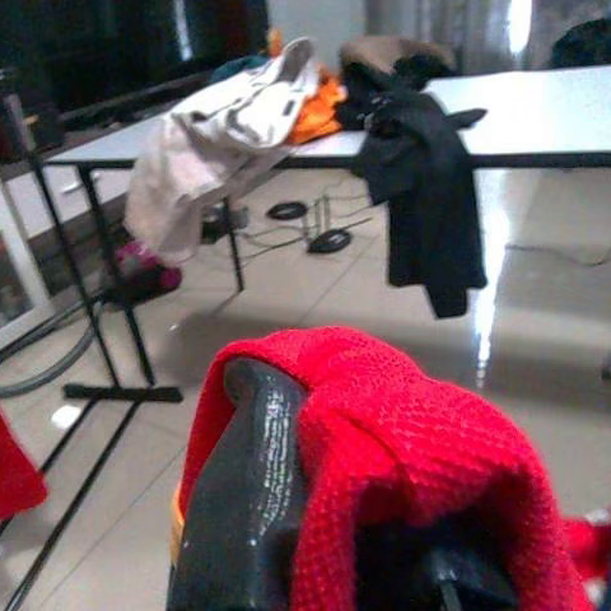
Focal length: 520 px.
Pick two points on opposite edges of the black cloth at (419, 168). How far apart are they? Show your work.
Physical span ≈ 33.8 cm
Edges: (419, 93), (421, 283)
Span in pixels = sqrt((421 - 419)^2 + (283 - 93)^2) = 190 px
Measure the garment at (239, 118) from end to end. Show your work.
Physical span ≈ 50.6 cm
Edges: (132, 233), (310, 42)
Span in pixels = sqrt((310 - 132)^2 + (233 - 42)^2) = 261 px
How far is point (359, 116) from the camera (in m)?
0.961
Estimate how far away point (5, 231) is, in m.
1.544
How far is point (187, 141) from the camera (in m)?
0.920
